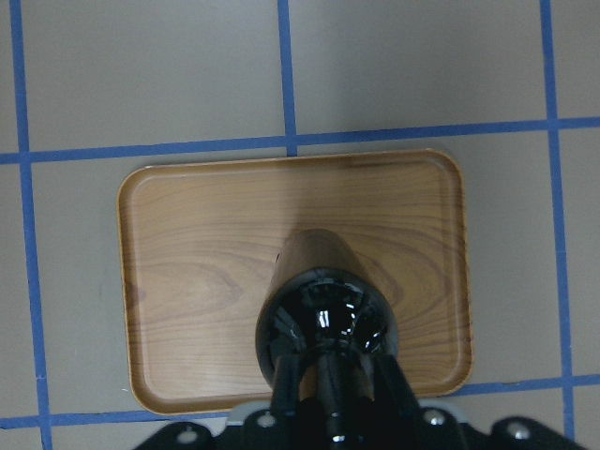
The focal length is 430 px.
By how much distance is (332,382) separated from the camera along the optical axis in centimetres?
14.4

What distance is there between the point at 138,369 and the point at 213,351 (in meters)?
0.07

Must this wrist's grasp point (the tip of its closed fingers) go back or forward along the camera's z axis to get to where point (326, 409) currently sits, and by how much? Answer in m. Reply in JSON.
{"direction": "back", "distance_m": 0.031}

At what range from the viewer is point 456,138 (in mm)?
401

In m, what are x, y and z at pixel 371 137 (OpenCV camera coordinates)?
(0.062, -0.080, 0.399)

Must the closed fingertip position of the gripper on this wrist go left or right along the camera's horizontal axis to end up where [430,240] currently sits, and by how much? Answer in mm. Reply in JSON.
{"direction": "right", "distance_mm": 105}

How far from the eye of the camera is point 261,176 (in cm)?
39.6

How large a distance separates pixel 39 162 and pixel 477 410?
1.522 ft

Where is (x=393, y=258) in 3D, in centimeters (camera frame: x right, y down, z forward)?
(8.2, 3.1, 40.0)

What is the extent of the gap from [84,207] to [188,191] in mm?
96

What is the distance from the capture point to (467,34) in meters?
0.40

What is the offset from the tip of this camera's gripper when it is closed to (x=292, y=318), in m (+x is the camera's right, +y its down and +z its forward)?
(-0.017, -0.017, 0.033)

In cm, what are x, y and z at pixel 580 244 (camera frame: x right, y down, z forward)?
(26.0, 1.9, 40.6)

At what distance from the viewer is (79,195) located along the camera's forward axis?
39.4 centimetres

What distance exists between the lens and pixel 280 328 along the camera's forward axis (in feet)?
0.64

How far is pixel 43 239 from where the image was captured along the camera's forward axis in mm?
394

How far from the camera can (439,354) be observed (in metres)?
0.40

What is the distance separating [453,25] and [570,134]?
0.489ft

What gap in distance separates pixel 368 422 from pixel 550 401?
0.37m

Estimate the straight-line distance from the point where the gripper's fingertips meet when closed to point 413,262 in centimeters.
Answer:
25.7

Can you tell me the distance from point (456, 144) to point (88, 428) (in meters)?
0.43

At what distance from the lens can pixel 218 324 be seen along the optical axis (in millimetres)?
397
